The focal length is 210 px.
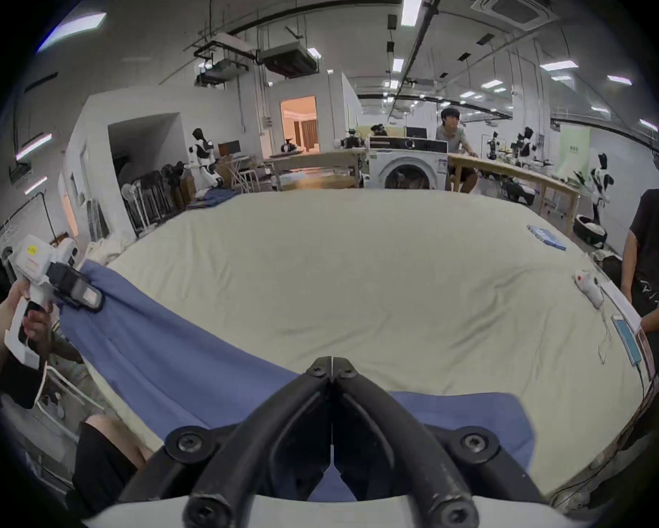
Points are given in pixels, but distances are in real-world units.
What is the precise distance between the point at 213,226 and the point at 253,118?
6.045m

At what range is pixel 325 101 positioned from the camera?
483.8 cm

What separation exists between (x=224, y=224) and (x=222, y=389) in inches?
25.24

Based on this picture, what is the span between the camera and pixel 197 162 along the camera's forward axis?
2950mm

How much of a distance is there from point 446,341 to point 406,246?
270 millimetres

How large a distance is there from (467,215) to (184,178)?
522.3 centimetres

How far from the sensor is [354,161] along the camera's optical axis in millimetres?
1570

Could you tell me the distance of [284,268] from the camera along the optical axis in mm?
421

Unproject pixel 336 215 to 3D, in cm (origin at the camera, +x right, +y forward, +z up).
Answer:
(2.2, 67.5, 16.3)

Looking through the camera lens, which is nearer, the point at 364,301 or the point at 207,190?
the point at 364,301

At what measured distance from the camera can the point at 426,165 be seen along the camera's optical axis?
128.0cm

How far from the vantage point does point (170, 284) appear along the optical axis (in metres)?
0.401

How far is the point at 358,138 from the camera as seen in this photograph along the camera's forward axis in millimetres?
2479

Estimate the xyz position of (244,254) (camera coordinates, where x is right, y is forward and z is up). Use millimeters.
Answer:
(-212, 487, 24)

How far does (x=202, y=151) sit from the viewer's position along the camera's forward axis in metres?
2.906

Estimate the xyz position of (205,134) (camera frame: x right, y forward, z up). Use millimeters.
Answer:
(-3162, 3957, 3320)

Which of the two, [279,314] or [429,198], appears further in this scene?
[429,198]

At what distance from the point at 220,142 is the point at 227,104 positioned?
127.9cm

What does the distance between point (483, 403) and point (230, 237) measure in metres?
0.696

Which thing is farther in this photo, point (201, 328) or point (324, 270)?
point (324, 270)

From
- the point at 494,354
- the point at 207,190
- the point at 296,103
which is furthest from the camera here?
the point at 296,103

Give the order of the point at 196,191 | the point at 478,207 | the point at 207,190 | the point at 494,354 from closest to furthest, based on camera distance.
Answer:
the point at 494,354, the point at 478,207, the point at 207,190, the point at 196,191

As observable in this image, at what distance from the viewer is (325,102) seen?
4855mm
